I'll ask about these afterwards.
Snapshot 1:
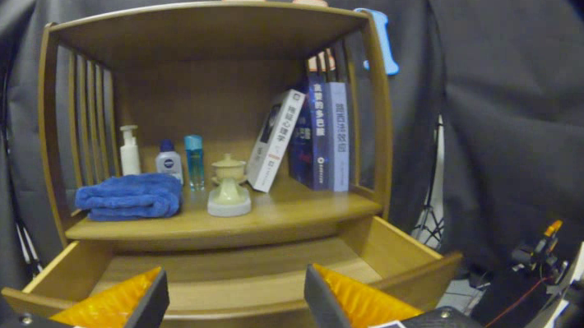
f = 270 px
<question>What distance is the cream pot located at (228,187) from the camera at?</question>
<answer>44.8 cm.</answer>
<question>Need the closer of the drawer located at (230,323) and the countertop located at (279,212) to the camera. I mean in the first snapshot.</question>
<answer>The drawer.</answer>
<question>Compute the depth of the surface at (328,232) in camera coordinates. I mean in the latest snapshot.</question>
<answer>59.0 cm.</answer>
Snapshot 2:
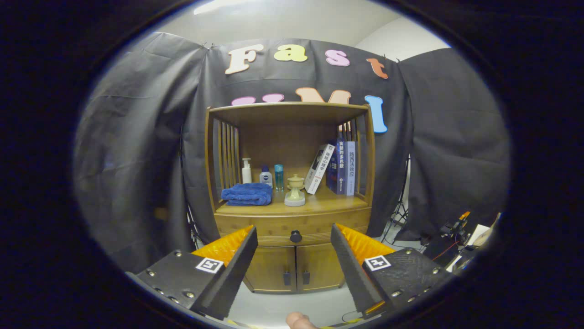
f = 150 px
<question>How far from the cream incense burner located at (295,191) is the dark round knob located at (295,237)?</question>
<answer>19.0 cm.</answer>
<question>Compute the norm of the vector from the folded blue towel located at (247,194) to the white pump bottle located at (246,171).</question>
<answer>23.5 cm.</answer>
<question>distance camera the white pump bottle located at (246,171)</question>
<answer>71.1 cm.</answer>
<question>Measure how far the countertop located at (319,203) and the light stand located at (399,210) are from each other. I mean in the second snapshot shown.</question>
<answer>110.3 cm.</answer>
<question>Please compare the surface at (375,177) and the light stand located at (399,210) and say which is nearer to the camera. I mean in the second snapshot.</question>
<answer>The surface at (375,177).</answer>
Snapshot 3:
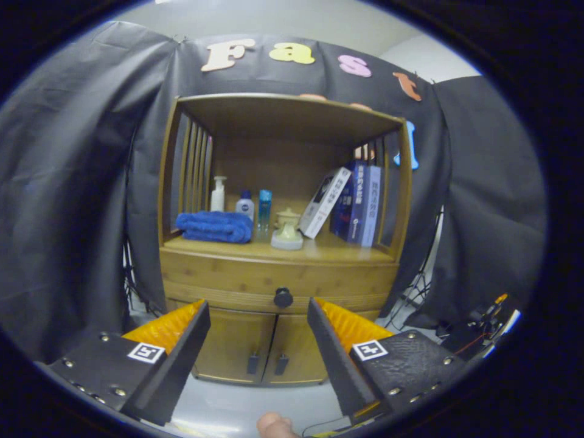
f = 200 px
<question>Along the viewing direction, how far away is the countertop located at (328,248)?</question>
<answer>49.4 cm.</answer>
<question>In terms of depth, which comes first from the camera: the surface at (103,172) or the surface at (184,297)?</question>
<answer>The surface at (184,297).</answer>
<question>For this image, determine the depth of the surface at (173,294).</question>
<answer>36.6 cm.</answer>
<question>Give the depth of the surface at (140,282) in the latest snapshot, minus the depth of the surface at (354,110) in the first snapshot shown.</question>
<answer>18.3 cm.</answer>
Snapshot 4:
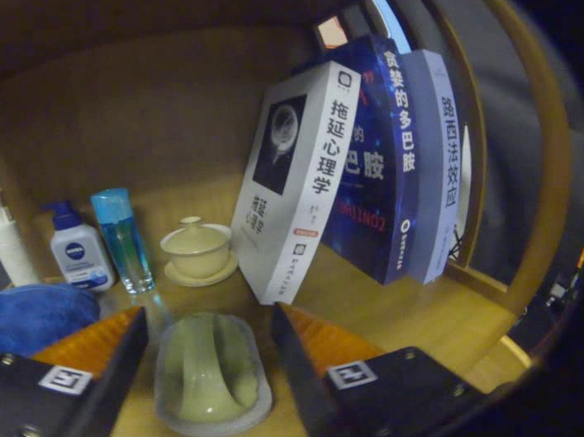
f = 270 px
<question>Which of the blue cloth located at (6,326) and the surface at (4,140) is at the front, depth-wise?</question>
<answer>The blue cloth located at (6,326).</answer>
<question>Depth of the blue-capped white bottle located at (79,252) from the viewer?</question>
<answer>22.9 cm.</answer>
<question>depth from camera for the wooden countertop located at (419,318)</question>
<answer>21.0 cm.</answer>
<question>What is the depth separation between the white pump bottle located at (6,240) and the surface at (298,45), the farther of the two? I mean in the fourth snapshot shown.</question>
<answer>16.0 cm.</answer>
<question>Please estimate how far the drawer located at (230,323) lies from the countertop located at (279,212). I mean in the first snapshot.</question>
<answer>26.1 cm.</answer>
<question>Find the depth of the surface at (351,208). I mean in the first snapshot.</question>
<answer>46.5 cm.</answer>
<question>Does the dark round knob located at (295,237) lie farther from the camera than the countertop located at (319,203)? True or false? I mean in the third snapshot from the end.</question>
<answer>False.</answer>
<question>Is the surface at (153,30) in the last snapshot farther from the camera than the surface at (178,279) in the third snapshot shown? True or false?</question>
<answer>False.</answer>
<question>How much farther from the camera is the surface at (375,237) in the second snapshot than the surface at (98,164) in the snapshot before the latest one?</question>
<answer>65.3 cm.</answer>
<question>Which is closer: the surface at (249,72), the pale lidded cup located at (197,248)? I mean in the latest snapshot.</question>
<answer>The pale lidded cup located at (197,248).</answer>
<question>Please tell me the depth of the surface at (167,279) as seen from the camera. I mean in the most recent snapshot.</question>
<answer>28.7 cm.</answer>
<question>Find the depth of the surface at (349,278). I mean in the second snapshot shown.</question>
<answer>7.0 cm.</answer>
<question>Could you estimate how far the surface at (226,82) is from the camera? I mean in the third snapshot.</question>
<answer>67.1 cm.</answer>
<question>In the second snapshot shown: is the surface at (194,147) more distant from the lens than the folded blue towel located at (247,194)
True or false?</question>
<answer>True.</answer>
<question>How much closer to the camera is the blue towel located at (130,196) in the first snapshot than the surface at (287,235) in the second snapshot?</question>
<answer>8.2 cm.</answer>
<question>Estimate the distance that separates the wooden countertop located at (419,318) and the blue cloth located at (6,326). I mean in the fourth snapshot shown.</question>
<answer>33.9 cm.</answer>
